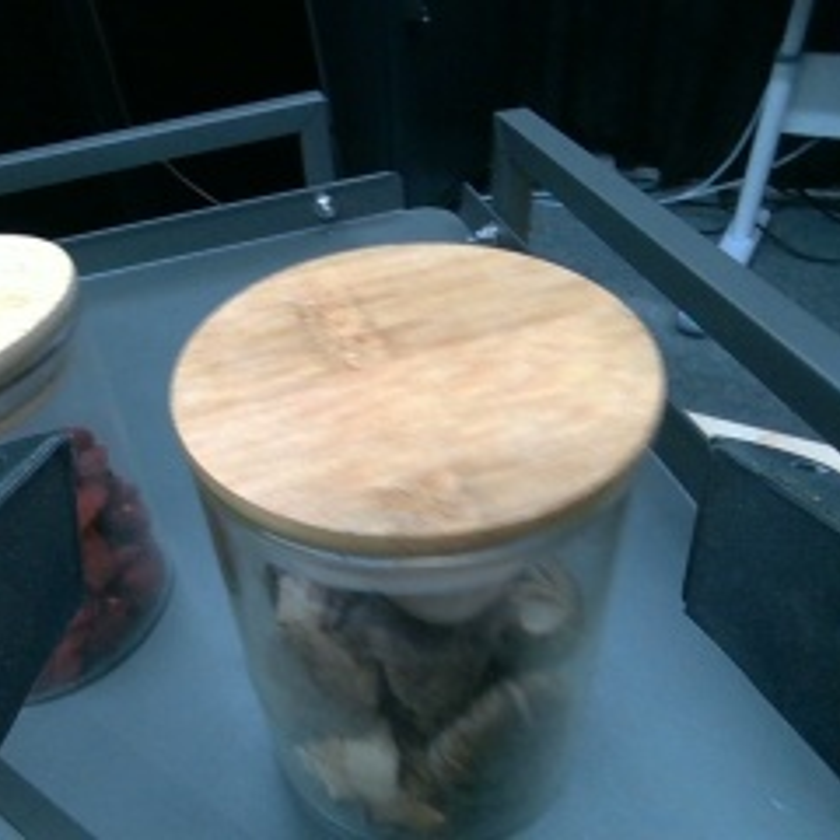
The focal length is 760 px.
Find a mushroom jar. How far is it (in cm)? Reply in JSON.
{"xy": [418, 386], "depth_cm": 10.2}
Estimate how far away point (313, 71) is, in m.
1.414
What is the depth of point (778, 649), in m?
0.080
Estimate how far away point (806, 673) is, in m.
0.076
